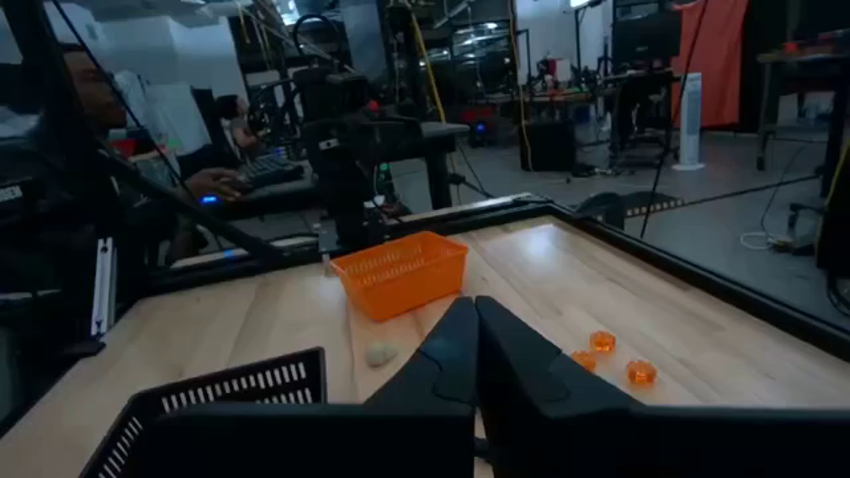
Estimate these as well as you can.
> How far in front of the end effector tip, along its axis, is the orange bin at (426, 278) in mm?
The forward offset of the orange bin from the gripper's fingertips along the gripper's axis is 381 mm.
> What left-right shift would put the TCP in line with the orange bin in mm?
Measured left/right from the fingertips, the orange bin sits 15 mm left.
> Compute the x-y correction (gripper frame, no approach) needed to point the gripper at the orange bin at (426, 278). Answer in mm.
In the end effector's frame, pointing the fingers straight at the orange bin at (426, 278) calls for a shift of 15 mm left and 171 mm down.
